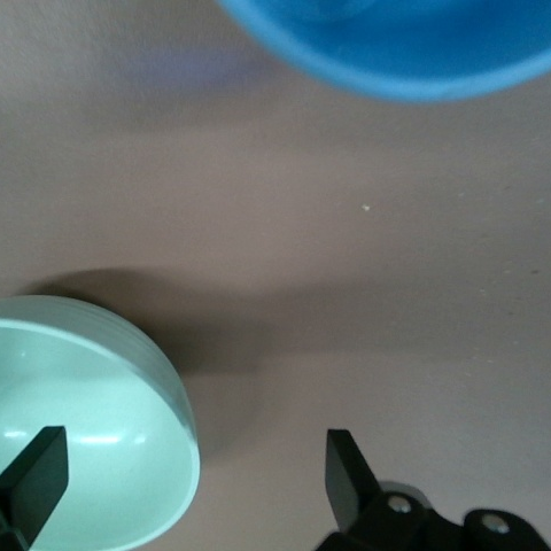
Q1. What left/right and up/down correction puts the blue cup at pixel 412,45 dead ahead of the jaws?
A: 5.7 centimeters right; 12.4 centimeters down
B: 5.7 centimeters left; 12.4 centimeters down
C: 5.7 centimeters left; 12.4 centimeters up
D: 5.7 centimeters right; 12.4 centimeters up
A1. D

Q2. What's the z-distance of the blue cup at pixel 412,45 from the camera?
A: 6.7 centimeters
B: 11.1 centimeters
A2. B

